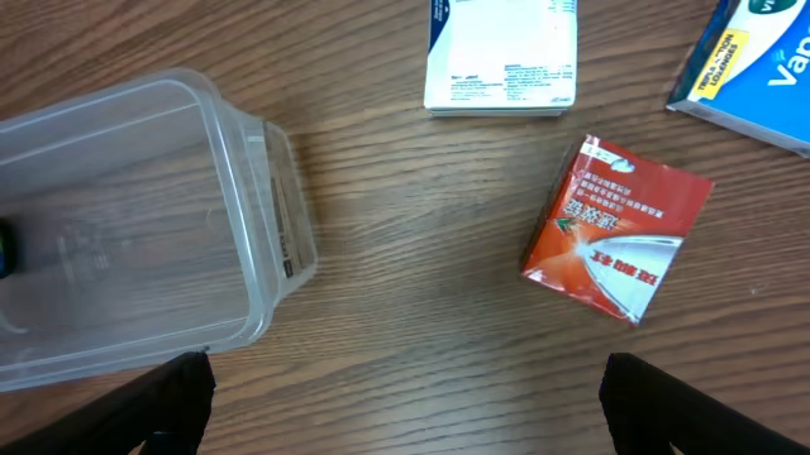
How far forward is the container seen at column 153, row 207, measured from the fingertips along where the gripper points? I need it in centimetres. 21.2 centimeters along the approach axis.
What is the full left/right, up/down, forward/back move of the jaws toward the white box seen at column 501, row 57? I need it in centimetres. 5.2 centimeters right, 6.2 centimeters up and 16.3 centimeters forward in the hand's frame.
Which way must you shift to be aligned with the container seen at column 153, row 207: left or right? Left, I think.
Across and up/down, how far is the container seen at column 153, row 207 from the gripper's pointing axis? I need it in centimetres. To line the gripper up with the container seen at column 153, row 207 in its own frame, it should move 18.8 centimeters left and 4.4 centimeters down.
